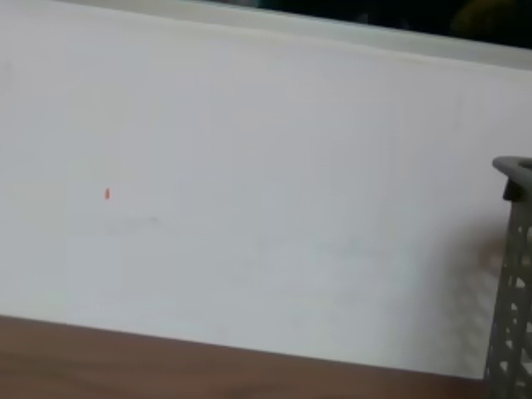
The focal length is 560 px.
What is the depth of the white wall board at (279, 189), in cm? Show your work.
True span ≈ 35.2 cm
Endpoints: (258, 348), (300, 39)
Span in the image = √((300 − 258)² + (348 − 39)²) = 312 px
Distance = focal length × true span / span in the image = 560 × 35.2 / 312 = 63.2 cm
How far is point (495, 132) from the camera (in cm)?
58.8
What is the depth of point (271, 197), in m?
0.618
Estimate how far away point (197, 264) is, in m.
0.648
